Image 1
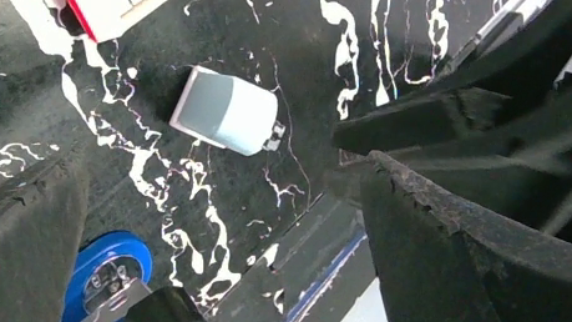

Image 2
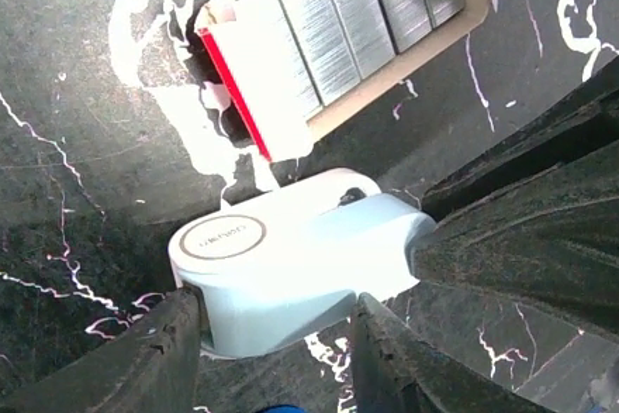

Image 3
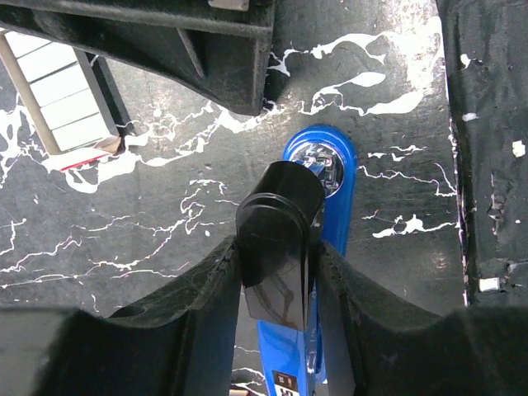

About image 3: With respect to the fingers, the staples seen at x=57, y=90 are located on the left.
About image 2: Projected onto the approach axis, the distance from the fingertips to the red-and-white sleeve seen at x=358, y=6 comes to 56 millimeters.
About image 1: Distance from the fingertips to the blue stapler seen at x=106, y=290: 106 millimeters.
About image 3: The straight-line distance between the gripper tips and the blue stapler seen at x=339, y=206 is 45 millimeters.
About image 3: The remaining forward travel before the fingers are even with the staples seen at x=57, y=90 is 83 millimeters.
